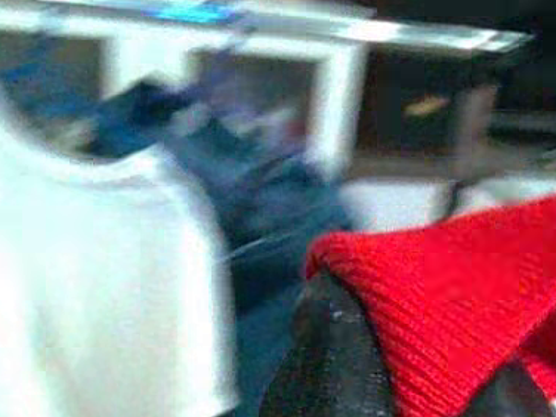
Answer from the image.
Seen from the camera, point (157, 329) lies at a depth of 50.3cm.
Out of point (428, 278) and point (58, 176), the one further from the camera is point (58, 176).
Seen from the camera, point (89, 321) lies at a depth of 53.8cm.
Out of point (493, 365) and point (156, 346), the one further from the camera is point (156, 346).
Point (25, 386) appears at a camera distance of 50.5cm.
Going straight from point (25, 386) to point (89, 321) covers 7.0cm.
